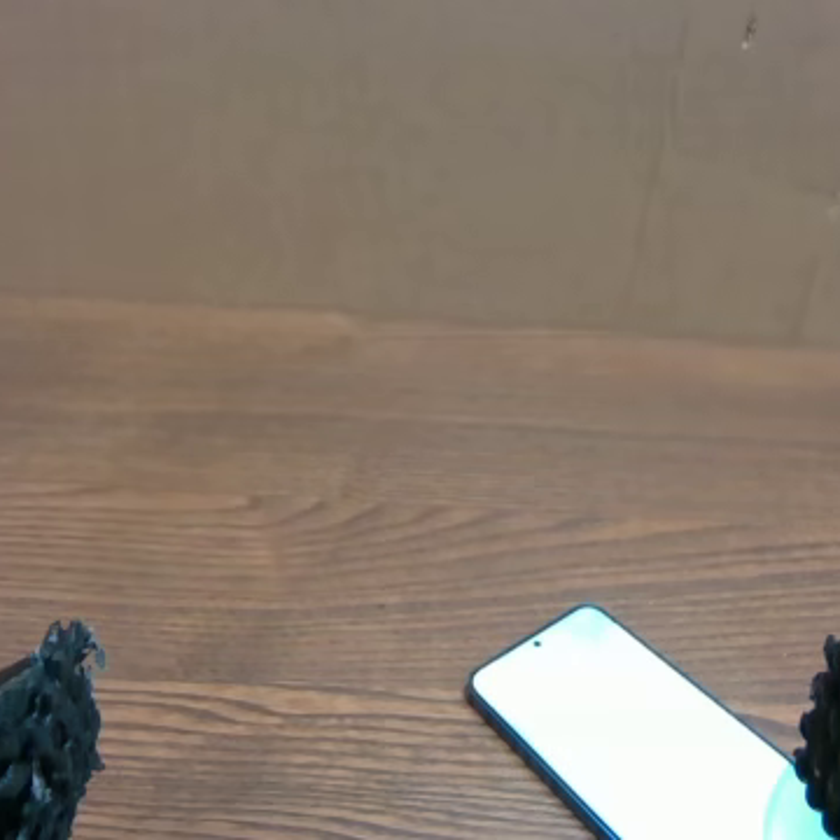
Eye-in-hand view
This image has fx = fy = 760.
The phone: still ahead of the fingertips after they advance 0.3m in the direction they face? No
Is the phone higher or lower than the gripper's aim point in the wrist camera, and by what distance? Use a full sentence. According to the wrist camera, the phone sits relative to the claw's center line at 0.157m down.
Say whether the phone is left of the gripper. No
